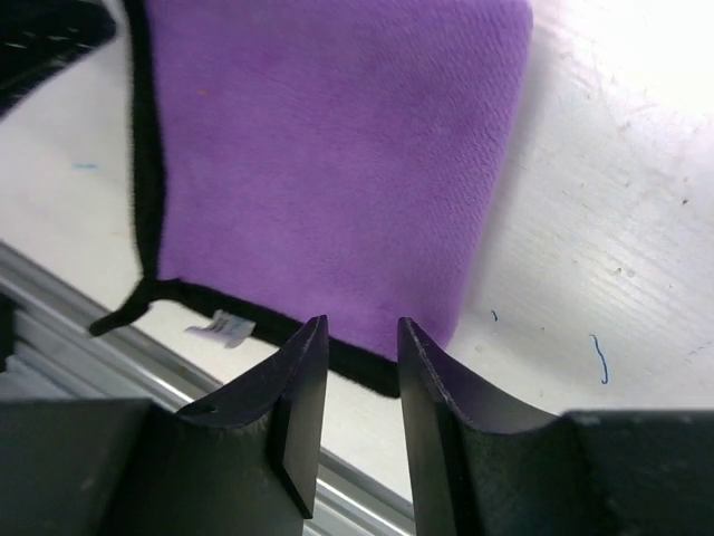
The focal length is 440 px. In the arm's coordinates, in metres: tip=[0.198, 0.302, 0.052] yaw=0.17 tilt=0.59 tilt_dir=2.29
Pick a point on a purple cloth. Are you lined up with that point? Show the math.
Purple cloth: pixel (336, 131)
Where the gripper would land: (387, 293)
Offset right in the image ~ -0.017 m
Offset up in the image ~ 0.062 m
Image right, in the arm's axes = (cos(yaw), sin(yaw)) = (cos(0.17), sin(0.17)) = (0.986, 0.169)
Image up, in the arm's axes = (-sin(yaw), cos(yaw)) = (-0.169, 0.986)
Move = offset right * image right + offset up * image up = -0.017 * (0.986, 0.169) + 0.062 * (-0.169, 0.986) = (-0.027, 0.058) m
Target = tip + move = (0.198, 0.302) + (-0.027, 0.058) = (0.171, 0.360) m
Length of the move = sqrt((-0.027)**2 + 0.058**2) = 0.064 m
Lined up (within 0.02 m)? 0.064 >= 0.02, so no
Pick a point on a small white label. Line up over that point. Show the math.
Small white label: pixel (227, 328)
Where the gripper would land: (387, 293)
Offset right in the image ~ -0.071 m
Offset up in the image ~ -0.023 m
Image right, in the arm's axes = (cos(yaw), sin(yaw)) = (cos(0.17), sin(0.17)) = (0.986, 0.169)
Image up, in the arm's axes = (-sin(yaw), cos(yaw)) = (-0.169, 0.986)
Move = offset right * image right + offset up * image up = -0.071 * (0.986, 0.169) + (-0.023) * (-0.169, 0.986) = (-0.066, -0.035) m
Target = tip + move = (0.198, 0.302) + (-0.066, -0.035) = (0.132, 0.267) m
Length of the move = sqrt((-0.066)**2 + (-0.035)**2) = 0.075 m
Lined up before the move (within 0.02 m)? 0.075 >= 0.02, so no
